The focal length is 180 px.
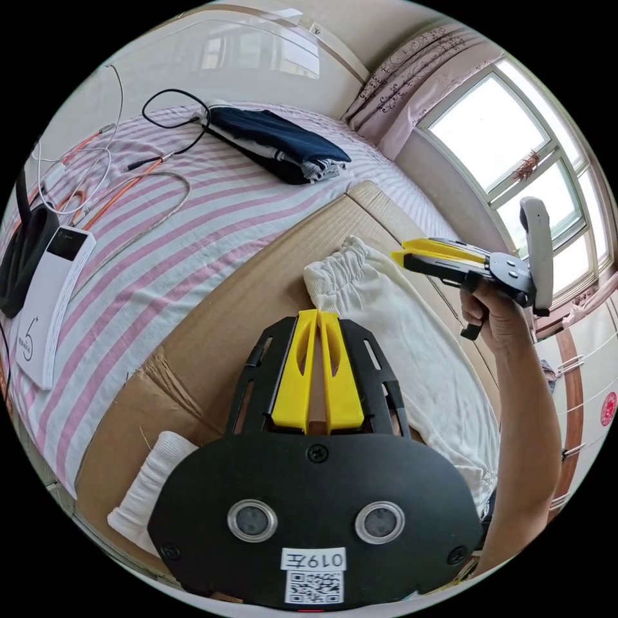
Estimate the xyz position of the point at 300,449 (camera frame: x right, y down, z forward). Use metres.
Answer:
(-0.003, 0.042, 0.047)

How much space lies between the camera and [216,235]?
7.73 inches

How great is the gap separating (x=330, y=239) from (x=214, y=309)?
0.685 feet

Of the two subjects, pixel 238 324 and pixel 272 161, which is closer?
pixel 238 324

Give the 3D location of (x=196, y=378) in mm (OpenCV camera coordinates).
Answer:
(-97, 55, 130)

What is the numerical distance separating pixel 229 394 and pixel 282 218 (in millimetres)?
255

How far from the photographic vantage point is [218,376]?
140 millimetres

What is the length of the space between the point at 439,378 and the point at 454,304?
1.057 ft

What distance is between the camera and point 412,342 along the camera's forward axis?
0.284 m

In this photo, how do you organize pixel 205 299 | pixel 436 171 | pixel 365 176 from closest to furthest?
pixel 205 299, pixel 365 176, pixel 436 171

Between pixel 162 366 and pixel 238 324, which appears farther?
pixel 238 324

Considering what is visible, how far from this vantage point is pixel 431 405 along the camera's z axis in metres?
0.254

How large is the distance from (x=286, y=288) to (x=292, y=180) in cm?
26.5

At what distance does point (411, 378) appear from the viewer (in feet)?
0.834

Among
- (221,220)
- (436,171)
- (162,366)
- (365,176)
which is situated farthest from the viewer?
(436,171)

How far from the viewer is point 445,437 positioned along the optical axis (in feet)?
0.801

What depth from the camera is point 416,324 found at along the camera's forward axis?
0.304 m

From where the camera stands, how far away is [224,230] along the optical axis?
20.5 centimetres

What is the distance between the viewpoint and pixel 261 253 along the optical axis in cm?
20.8

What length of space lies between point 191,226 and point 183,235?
17mm

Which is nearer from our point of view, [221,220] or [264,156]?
[221,220]

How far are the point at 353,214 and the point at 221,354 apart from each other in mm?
367

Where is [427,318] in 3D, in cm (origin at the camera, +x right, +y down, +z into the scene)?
(24.1, 1.0, 33.2)
